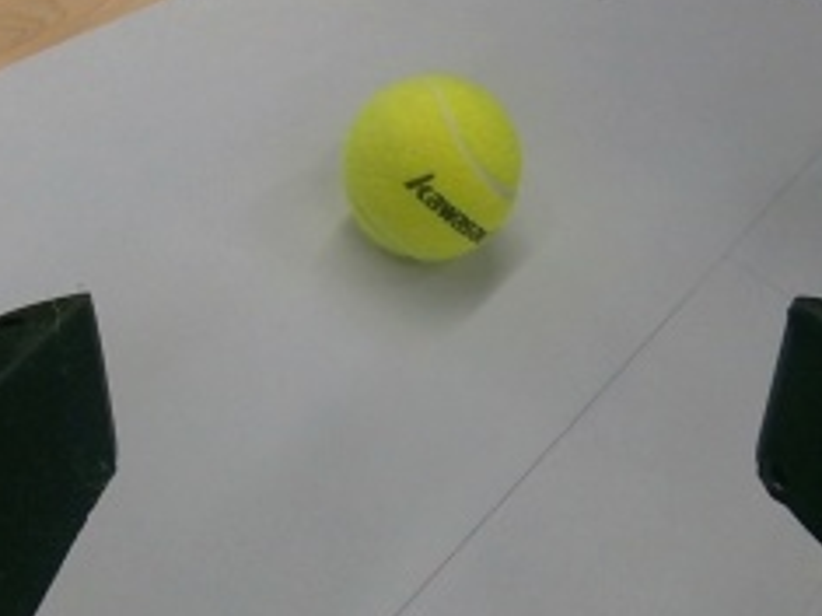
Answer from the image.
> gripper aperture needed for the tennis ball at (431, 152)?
6.1 cm
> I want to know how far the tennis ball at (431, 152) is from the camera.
25.4 cm
